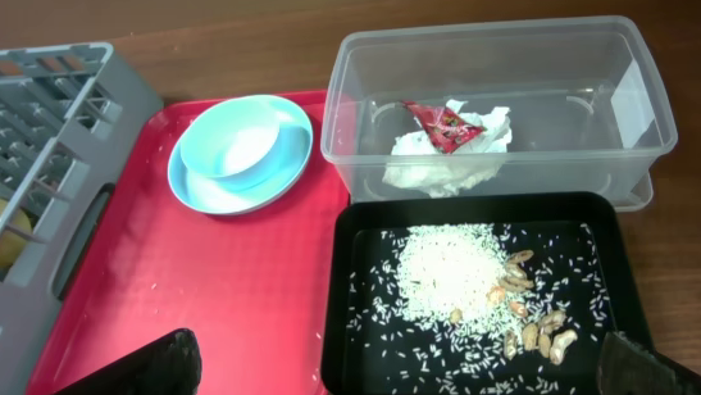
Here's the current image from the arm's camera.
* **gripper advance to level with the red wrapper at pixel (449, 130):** 37 centimetres
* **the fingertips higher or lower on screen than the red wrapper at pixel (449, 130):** Lower
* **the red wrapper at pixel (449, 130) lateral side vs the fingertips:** Right
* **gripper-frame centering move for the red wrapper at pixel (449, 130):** Right: 5 centimetres, down: 5 centimetres
